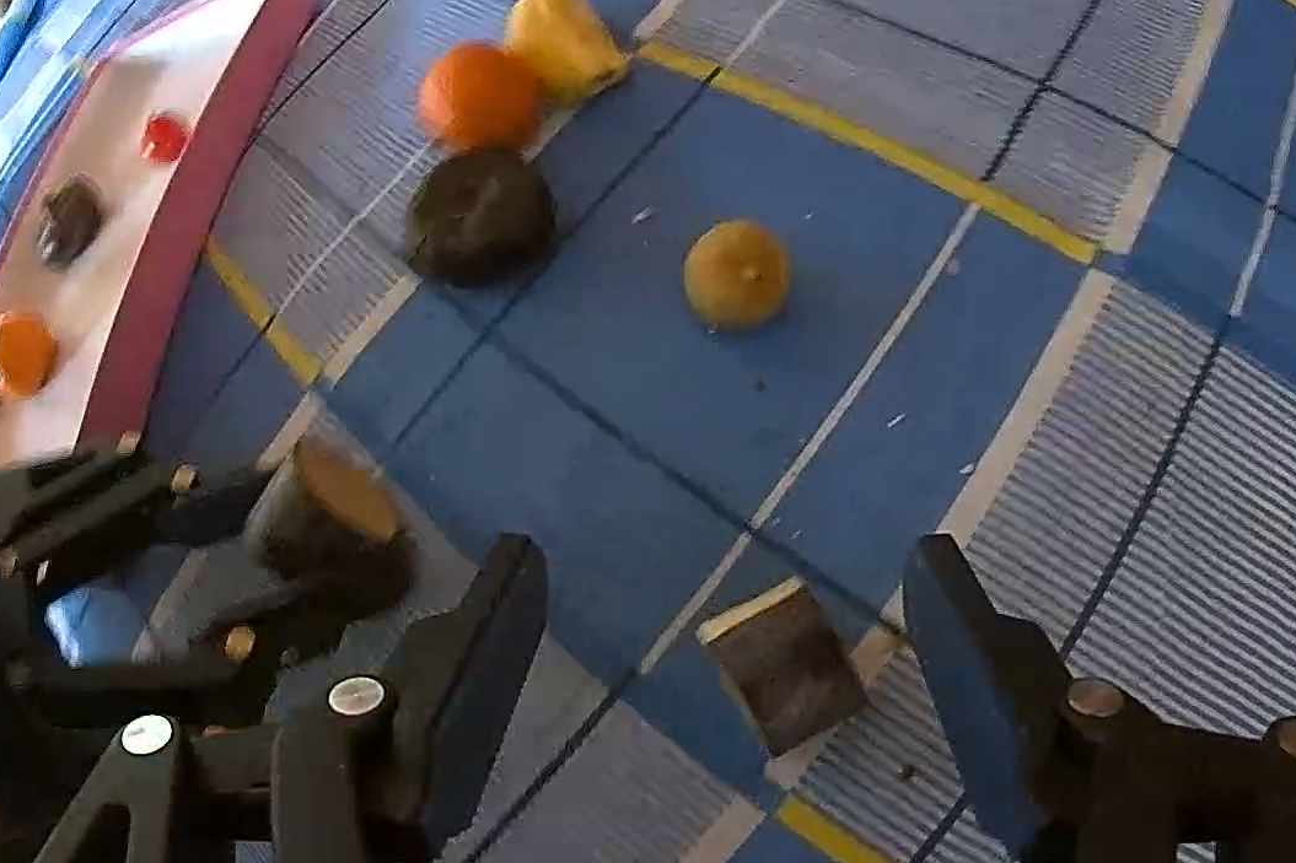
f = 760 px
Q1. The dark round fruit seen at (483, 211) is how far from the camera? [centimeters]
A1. 20cm

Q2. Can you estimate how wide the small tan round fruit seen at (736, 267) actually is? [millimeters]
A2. 26mm

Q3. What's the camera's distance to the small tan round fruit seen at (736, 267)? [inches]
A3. 7in

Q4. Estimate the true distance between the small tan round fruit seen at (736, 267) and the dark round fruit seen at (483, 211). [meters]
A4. 0.08m

